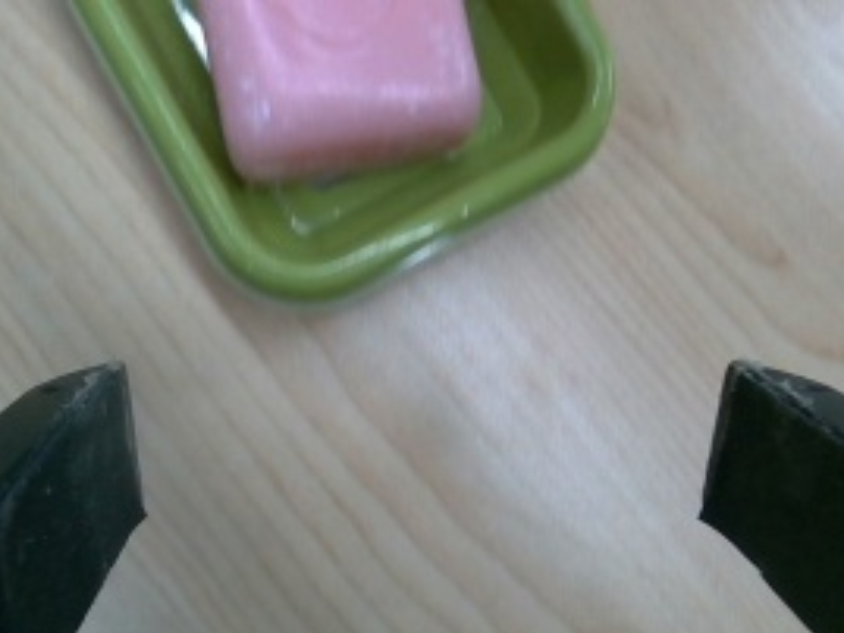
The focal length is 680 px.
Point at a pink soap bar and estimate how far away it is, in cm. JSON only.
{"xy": [346, 73], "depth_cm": 13.5}
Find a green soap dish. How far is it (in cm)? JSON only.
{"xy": [290, 252], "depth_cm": 13.8}
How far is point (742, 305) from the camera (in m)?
0.183
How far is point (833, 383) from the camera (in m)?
0.185
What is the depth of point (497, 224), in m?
0.177
